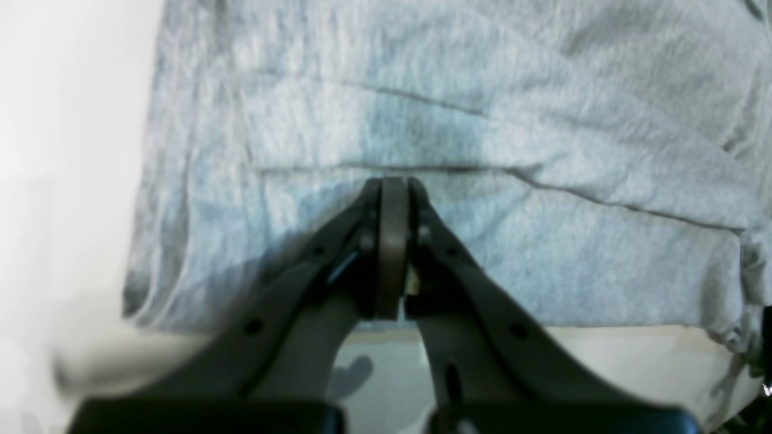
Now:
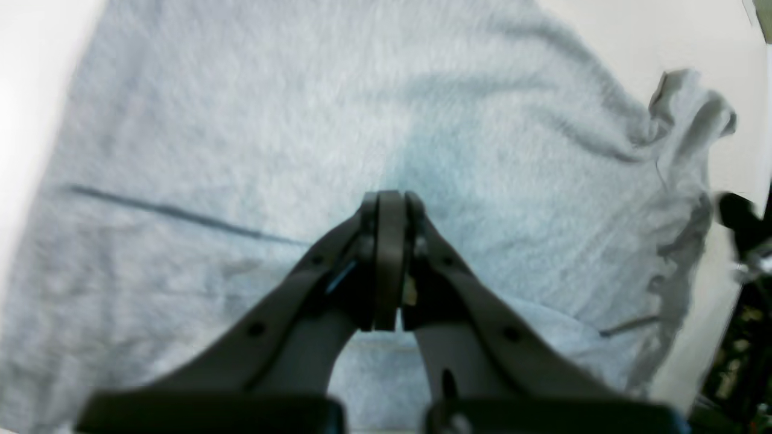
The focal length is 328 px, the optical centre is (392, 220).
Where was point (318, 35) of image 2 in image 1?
out of view
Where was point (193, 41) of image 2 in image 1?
out of view
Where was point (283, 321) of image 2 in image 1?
on the gripper
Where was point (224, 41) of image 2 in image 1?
out of view
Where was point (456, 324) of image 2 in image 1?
on the gripper
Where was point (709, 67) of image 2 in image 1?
out of view
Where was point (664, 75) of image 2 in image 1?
out of view
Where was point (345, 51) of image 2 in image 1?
out of view
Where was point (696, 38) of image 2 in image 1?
out of view
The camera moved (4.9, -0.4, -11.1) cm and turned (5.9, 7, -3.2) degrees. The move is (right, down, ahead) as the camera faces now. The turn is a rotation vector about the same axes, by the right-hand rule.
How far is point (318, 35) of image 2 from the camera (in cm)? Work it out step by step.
In image 1: out of view, so can't triangulate
Depth ≈ 18.8 cm
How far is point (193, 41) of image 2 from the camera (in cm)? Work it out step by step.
In image 1: out of view, so can't triangulate
Depth ≈ 16.4 cm
